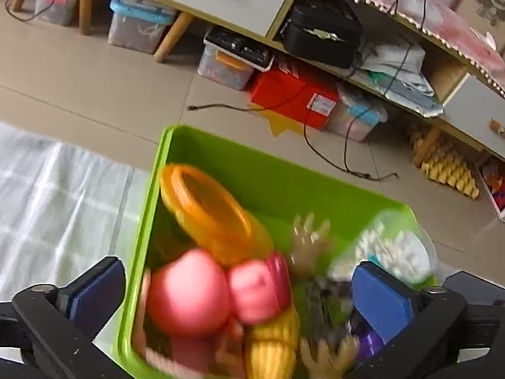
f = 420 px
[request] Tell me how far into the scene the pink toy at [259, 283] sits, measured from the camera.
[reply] 254 millimeters
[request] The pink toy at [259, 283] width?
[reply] 40 millimeters
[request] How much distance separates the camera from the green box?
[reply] 388 millimeters
